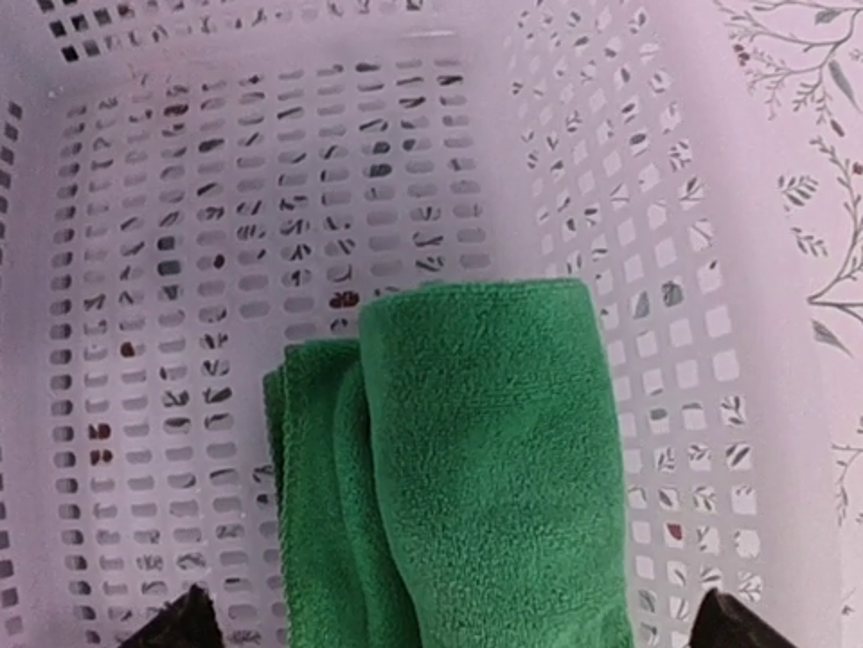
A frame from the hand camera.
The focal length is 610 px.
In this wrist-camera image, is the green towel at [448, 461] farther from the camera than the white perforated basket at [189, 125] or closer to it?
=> Closer.
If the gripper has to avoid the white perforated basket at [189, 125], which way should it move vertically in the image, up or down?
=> Down.
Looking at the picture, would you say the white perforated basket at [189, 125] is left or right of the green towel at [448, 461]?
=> Left.
